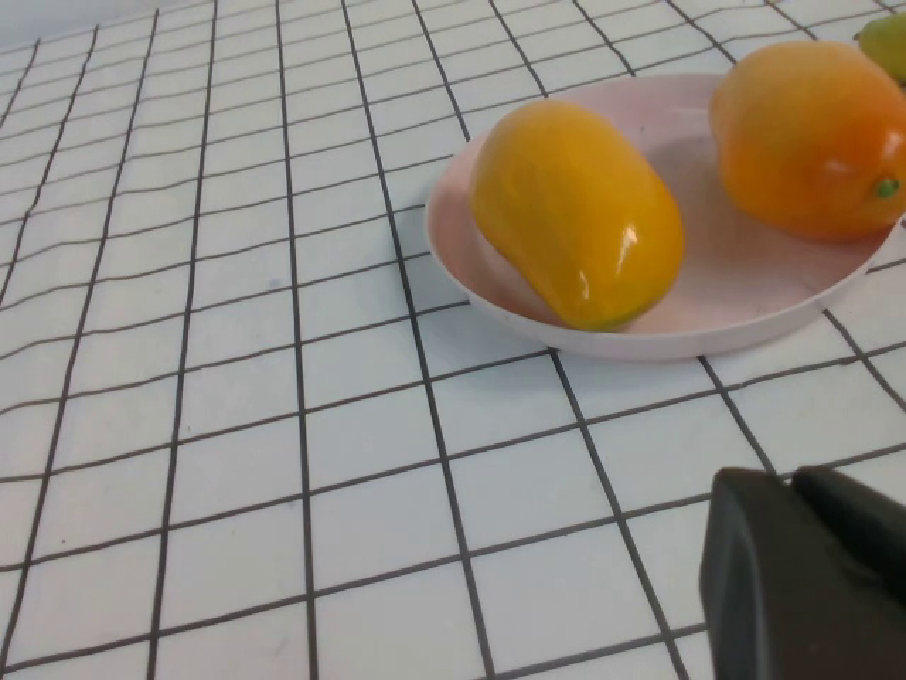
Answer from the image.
If the yellow fruit at x=581, y=213 tows the redder fruit at x=814, y=135 behind it, which way is the pair heading in the image, right or left?
Answer:
left
If a finger tracing straight across the picture must touch the yellow fruit at x=581, y=213 before the redder fruit at x=814, y=135, does it start from the left or right?
Answer:
left
